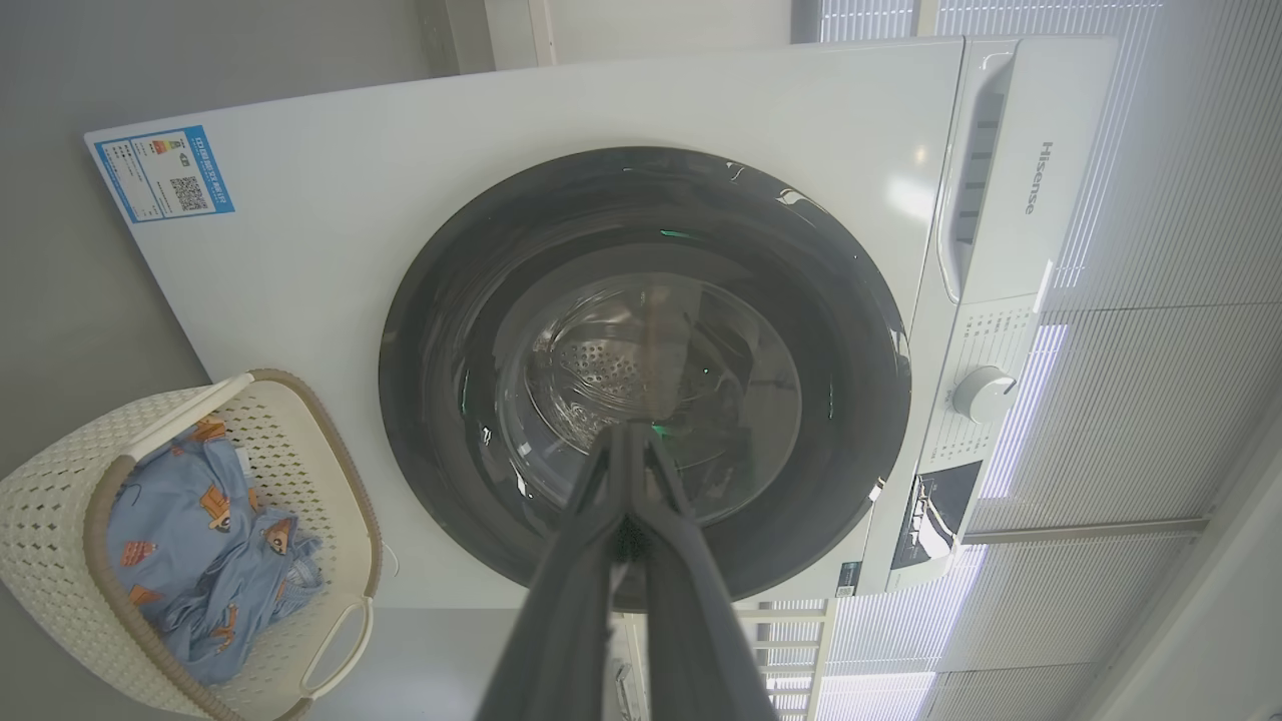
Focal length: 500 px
The white dial — depth? Answer in mm.
around 433 millimetres
With the gripper opened to 38 millimetres, will the white dial fit between the fingers?
no
